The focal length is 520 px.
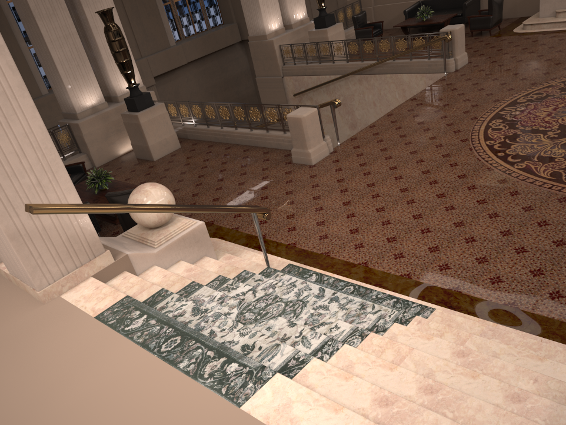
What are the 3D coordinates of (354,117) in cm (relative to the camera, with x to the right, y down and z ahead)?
(183, -241, 1362)

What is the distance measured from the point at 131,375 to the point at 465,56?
10.5m

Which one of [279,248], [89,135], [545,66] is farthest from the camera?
[89,135]

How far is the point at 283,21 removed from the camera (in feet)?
49.9

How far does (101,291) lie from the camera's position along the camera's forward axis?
4501mm

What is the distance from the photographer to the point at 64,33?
1068 cm

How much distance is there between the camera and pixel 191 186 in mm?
8949

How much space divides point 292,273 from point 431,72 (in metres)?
7.75

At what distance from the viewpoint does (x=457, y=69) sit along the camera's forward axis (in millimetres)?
11424

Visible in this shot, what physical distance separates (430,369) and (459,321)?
43.6 inches

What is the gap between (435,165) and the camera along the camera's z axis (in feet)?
24.6

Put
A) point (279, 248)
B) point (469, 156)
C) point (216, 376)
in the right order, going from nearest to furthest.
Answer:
1. point (216, 376)
2. point (279, 248)
3. point (469, 156)

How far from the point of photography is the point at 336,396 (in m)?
3.02

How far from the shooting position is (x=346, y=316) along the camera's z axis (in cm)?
424

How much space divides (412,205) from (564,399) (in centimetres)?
375

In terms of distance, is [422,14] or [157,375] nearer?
[157,375]

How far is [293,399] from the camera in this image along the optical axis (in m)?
2.88

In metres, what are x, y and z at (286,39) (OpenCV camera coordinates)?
(0.10, -4.65, 14.64)

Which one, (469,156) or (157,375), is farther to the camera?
(469,156)

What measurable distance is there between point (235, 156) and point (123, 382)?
6.82 metres

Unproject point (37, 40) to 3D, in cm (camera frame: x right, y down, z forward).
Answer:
(-486, -336, 1067)

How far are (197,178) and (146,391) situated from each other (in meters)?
6.28

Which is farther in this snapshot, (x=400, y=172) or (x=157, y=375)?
(x=400, y=172)
